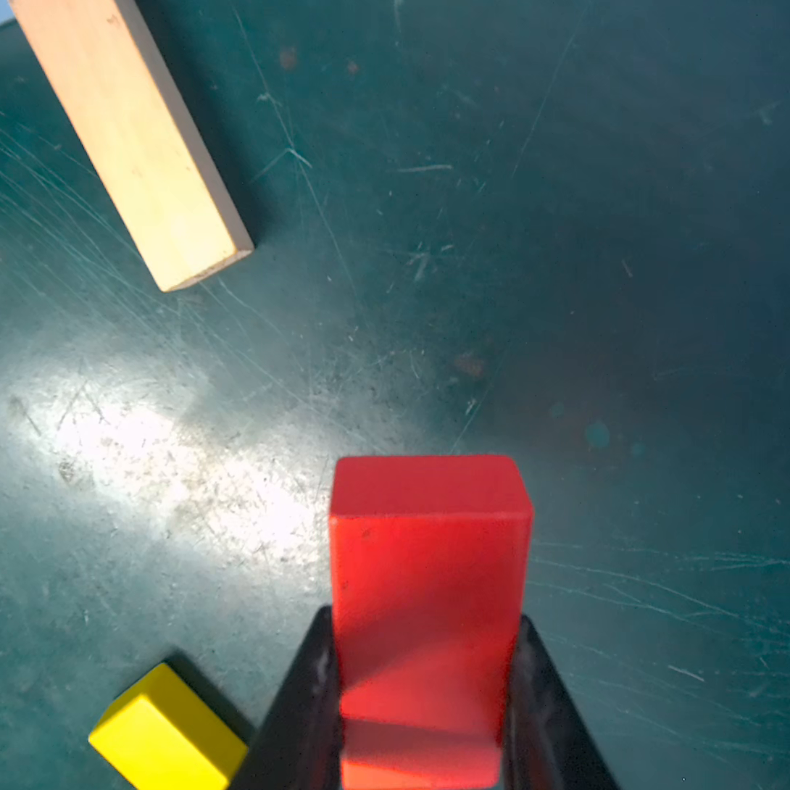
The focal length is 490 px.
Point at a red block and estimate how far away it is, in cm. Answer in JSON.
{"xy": [427, 519], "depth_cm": 7.1}
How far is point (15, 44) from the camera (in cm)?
13.5
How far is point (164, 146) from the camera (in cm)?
12.4
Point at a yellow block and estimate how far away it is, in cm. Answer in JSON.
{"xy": [162, 736], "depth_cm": 16.5}
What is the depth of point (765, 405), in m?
0.147
